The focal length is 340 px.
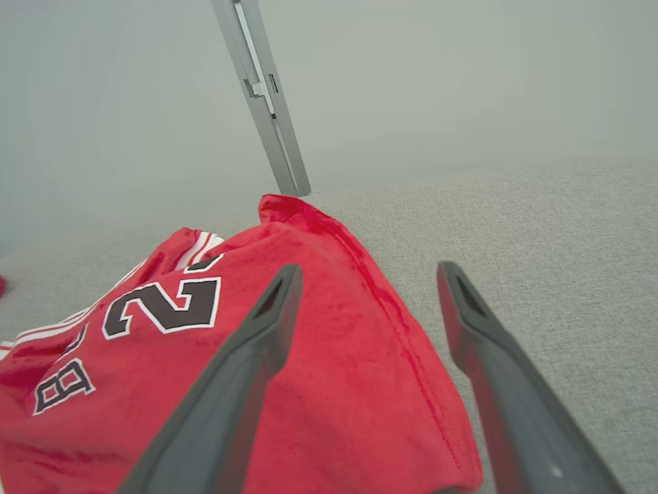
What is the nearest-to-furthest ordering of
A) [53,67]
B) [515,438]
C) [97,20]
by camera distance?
[515,438]
[97,20]
[53,67]

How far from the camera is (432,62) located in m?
0.63

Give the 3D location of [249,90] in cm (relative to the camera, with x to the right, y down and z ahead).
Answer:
(-16.3, -32.4, 71.7)

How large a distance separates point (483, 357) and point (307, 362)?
5.91 inches

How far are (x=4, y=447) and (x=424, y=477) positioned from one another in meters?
0.28

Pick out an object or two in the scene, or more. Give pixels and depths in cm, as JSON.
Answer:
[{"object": "garment", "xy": [330, 384], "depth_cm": 19.8}]

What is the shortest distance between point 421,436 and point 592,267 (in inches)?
7.35

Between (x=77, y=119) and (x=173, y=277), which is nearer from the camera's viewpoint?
(x=173, y=277)

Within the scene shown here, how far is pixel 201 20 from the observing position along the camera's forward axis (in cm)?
65.7

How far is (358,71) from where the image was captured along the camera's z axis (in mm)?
662

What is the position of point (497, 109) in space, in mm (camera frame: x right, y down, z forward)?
(343, -281, 661)

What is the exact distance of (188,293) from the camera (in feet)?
0.82

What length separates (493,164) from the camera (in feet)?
2.37

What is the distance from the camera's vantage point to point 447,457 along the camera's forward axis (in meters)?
0.15

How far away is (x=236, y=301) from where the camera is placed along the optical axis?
0.804 feet

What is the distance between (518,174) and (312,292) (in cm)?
31.9

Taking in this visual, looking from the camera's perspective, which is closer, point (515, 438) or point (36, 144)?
point (515, 438)

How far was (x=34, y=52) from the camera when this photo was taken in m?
0.73
